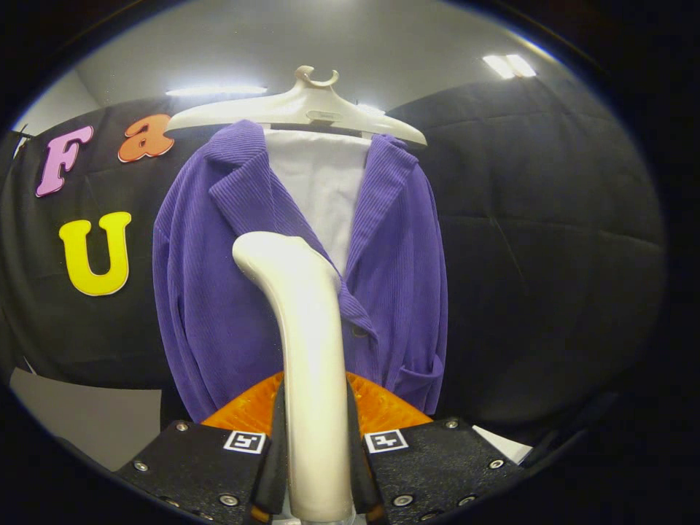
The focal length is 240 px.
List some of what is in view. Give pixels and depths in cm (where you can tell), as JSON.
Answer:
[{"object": "purple jacket", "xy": [403, 277], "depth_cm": 26.8}, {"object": "pale hanger", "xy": [294, 109]}, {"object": "white garment steamer", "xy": [301, 343], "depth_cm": 10.4}, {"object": "white shirt", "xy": [319, 189], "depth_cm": 24.0}]

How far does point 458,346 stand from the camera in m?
0.69

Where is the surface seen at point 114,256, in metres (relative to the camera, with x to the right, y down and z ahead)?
(-0.743, -0.028, 0.461)

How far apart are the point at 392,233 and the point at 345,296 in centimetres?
9.5

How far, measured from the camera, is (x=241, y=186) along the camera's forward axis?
0.18 meters

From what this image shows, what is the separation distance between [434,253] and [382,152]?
6.14 inches

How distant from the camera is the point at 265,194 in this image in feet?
0.64

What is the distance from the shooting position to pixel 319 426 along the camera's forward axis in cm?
7.6

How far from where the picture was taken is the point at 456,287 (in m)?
0.70

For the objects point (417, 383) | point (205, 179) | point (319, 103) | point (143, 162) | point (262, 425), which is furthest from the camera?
point (143, 162)

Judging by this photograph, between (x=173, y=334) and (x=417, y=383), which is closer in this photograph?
(x=173, y=334)

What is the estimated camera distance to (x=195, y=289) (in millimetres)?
183

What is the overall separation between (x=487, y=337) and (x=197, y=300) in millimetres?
742

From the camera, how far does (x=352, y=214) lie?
251mm

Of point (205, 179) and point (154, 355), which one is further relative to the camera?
point (154, 355)

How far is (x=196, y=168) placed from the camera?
0.17 meters

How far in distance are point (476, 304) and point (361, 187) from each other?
0.60 metres

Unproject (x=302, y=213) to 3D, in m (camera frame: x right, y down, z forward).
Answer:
(-0.047, -0.058, 0.233)
